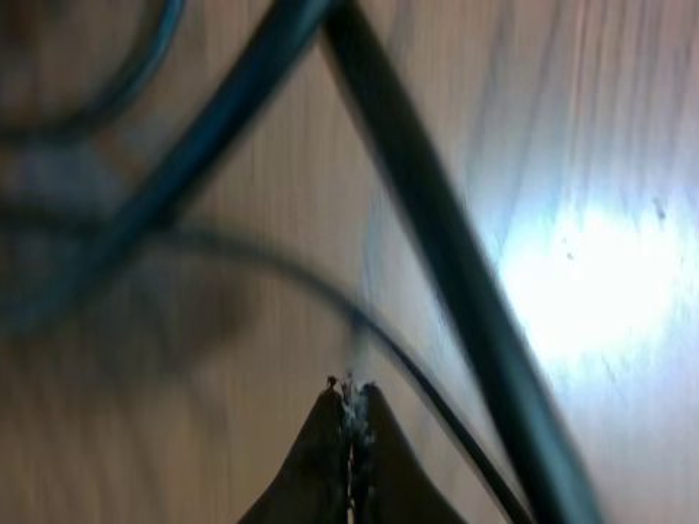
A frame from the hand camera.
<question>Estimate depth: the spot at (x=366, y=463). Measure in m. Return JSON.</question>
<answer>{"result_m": 0.068}</answer>
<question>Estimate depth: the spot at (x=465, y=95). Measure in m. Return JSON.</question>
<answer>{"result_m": 0.128}</answer>
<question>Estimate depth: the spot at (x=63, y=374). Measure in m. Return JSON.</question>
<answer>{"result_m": 0.134}</answer>
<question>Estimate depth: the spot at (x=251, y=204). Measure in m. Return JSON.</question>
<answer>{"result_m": 0.131}</answer>
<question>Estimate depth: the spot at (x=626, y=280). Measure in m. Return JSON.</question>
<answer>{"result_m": 0.149}</answer>
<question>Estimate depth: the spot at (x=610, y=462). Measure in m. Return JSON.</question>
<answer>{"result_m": 0.162}</answer>
